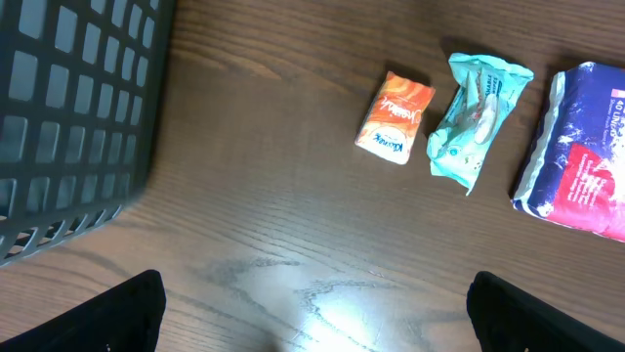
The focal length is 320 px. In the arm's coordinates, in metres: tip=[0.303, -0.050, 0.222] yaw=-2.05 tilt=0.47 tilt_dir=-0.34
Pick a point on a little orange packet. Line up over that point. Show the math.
Little orange packet: at (387, 135)
Going straight down, the gripper lands at: (329, 211)
Error right in the picture ≈ 0.051 m
Error up in the picture ≈ 0.073 m
Picture right, in the arm's axes = (cos(yaw), sin(yaw)) = (cos(-2.05), sin(-2.05)) = (-0.461, -0.887)
Picture up, in the arm's axes = (-sin(yaw), cos(yaw)) = (0.887, -0.461)
Move = error right * picture right + error up * picture up = 0.051 * (-0.461, -0.887) + 0.073 * (0.887, -0.461) = (0.041, -0.079) m
New position = tip + move = (0.303, -0.050) + (0.041, -0.079) = (0.344, -0.129) m
Length of the move = sqrt(0.041^2 + (-0.079)^2) = 0.089 m
Lined up before the move (within 0.02 m)? 0.089 >= 0.02, so no
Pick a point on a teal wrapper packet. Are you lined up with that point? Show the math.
Teal wrapper packet: at (493, 79)
Going straight down, the gripper lands at: (329, 211)
Error right in the picture ≈ 0.140 m
Error up in the picture ≈ 0.120 m
Picture right, in the arm's axes = (cos(yaw), sin(yaw)) = (cos(-2.05), sin(-2.05)) = (-0.461, -0.887)
Picture up, in the arm's axes = (-sin(yaw), cos(yaw)) = (0.887, -0.461)
Move = error right * picture right + error up * picture up = 0.140 * (-0.461, -0.887) + 0.120 * (0.887, -0.461) = (0.042, -0.180) m
New position = tip + move = (0.303, -0.050) + (0.042, -0.180) = (0.345, -0.230) m
Length of the move = sqrt(0.042^2 + (-0.180)^2) = 0.185 m
Lined up (within 0.02 m)? 0.185 >= 0.02, so no
